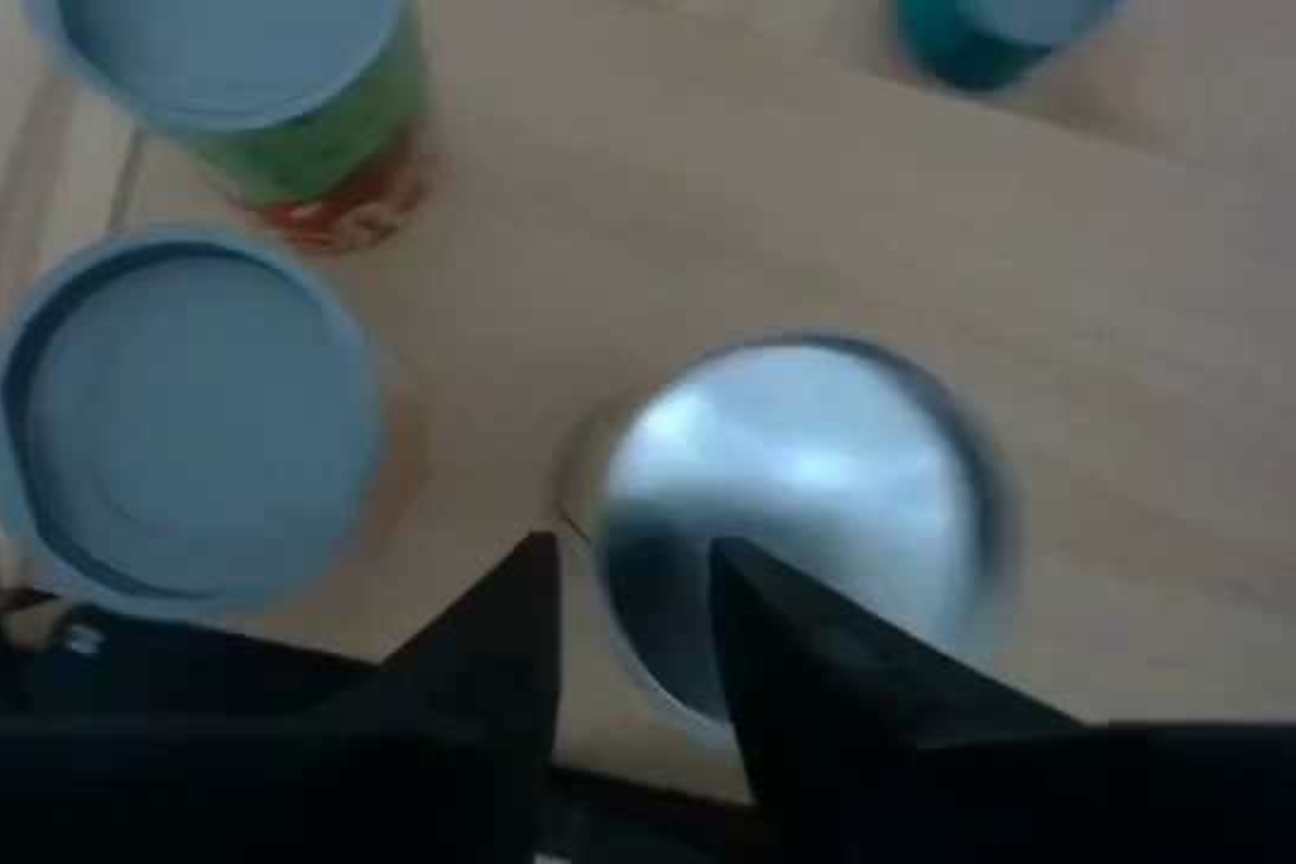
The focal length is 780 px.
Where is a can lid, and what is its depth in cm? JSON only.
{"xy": [183, 404], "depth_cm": 13.0}
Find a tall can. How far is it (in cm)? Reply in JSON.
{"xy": [279, 85], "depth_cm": 13.1}
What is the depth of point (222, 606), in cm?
12.5
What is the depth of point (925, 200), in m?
0.234
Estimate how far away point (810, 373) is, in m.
0.125
